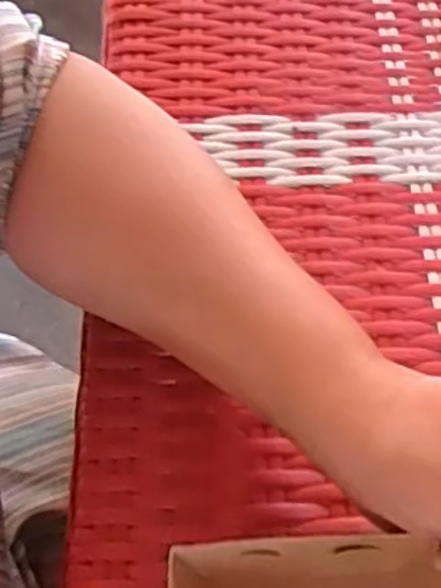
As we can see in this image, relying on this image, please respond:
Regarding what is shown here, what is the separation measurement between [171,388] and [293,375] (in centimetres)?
9.9

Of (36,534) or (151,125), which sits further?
(36,534)

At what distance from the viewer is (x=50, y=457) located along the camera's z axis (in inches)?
21.62

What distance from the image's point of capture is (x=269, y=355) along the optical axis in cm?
29.6

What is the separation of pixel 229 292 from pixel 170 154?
0.07m

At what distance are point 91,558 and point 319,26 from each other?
0.31 meters

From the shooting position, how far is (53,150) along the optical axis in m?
0.34

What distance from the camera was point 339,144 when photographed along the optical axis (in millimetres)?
427

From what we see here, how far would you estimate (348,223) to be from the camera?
407 mm

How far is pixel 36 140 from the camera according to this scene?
1.135ft

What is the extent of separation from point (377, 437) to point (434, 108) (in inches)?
9.36

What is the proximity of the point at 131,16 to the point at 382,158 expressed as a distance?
0.578 feet

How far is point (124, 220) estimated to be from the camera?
0.33 m

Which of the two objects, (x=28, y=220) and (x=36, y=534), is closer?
(x=28, y=220)

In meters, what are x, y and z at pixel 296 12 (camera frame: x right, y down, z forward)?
(0.046, -0.171, 0.466)

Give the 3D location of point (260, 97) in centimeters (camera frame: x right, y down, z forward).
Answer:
(2.2, -11.1, 44.0)

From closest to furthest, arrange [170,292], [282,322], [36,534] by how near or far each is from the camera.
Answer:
[282,322], [170,292], [36,534]

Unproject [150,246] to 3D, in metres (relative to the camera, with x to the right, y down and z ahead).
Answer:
(-0.028, -0.020, 0.325)

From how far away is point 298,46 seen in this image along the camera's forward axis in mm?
455

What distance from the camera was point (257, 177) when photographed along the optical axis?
419mm

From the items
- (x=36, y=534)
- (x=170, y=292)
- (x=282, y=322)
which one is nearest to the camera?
(x=282, y=322)

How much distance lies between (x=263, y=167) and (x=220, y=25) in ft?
0.34

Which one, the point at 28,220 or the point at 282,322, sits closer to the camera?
the point at 282,322
